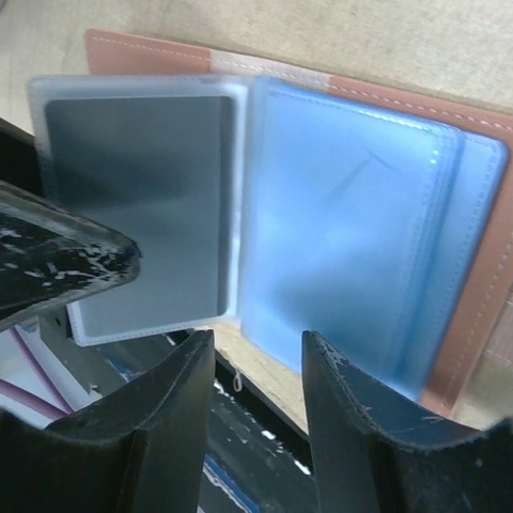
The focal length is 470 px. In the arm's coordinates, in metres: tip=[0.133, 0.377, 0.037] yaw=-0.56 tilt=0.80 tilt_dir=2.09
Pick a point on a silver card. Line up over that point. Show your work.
Silver card: at (130, 203)
Going straight down, the gripper lands at: (289, 323)
Error right in the image ≈ -0.040 m
Error up in the image ≈ 0.042 m
Image right, in the arm's axes = (cos(yaw), sin(yaw)) = (cos(-0.56), sin(-0.56)) = (0.847, -0.531)
Image up, in the arm's axes = (-sin(yaw), cos(yaw)) = (0.531, 0.847)
Move = error right * image right + error up * image up = -0.040 * (0.847, -0.531) + 0.042 * (0.531, 0.847) = (-0.012, 0.057) m
Goal = tip + move = (0.133, 0.377) + (-0.012, 0.057) = (0.121, 0.434) m
Distance to move = sqrt((-0.012)^2 + 0.057^2) = 0.058 m
Lined up already (within 0.02 m)? 0.058 >= 0.02, so no
